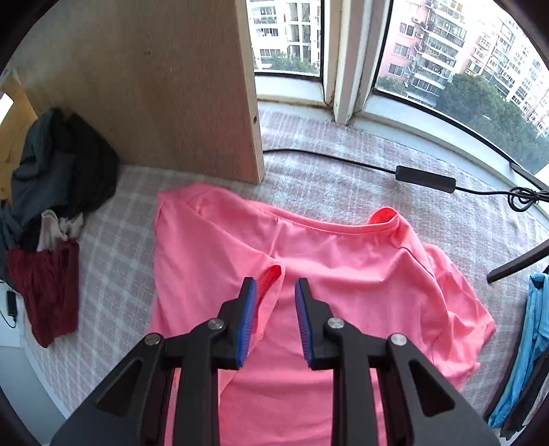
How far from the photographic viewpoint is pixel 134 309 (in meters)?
0.21

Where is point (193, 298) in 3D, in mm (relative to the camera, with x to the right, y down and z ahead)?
(-81, 75, 191)

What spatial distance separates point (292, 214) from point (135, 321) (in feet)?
0.77

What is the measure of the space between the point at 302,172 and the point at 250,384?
0.787 feet

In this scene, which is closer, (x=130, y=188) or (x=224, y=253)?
(x=224, y=253)

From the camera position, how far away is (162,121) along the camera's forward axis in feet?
0.60

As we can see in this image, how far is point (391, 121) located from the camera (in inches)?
9.47

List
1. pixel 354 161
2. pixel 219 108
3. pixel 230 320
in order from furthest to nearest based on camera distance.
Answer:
pixel 354 161 → pixel 219 108 → pixel 230 320

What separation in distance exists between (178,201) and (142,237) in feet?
0.25

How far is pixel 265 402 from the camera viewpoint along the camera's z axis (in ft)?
0.52

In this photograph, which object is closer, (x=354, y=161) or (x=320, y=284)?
(x=320, y=284)

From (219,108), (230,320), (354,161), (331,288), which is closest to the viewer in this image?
(230,320)

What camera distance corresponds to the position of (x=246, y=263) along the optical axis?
0.647 feet

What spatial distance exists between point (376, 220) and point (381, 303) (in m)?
0.09

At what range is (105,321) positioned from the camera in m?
0.20

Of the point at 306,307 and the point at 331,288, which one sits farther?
the point at 331,288

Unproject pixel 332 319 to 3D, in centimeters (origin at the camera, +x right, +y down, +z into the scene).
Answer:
(2.4, 3.9, 7.7)

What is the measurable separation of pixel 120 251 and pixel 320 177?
0.28 m

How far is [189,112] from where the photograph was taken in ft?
0.55

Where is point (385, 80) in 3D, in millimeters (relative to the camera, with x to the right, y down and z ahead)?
(158, -208, 221)

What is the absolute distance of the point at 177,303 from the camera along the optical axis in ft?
0.62

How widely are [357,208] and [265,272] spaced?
0.12 m

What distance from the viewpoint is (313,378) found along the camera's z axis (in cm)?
16.3
